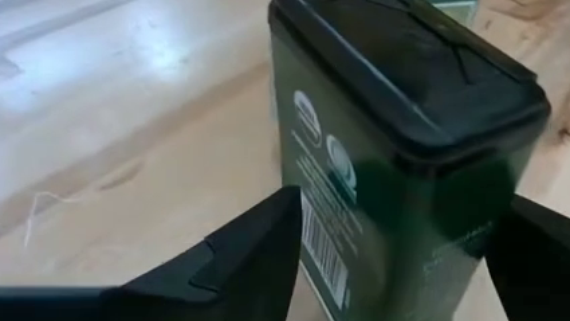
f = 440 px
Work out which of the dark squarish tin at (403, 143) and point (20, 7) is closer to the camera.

The dark squarish tin at (403, 143) is in front.

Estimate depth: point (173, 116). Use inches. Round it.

Depth: 8 in.

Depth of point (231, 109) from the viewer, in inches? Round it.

I'd say 8 in.

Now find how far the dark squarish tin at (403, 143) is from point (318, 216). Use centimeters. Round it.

Just about 5 cm.

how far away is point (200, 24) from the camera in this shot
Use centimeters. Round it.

Close to 25 cm.

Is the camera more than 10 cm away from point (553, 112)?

Yes

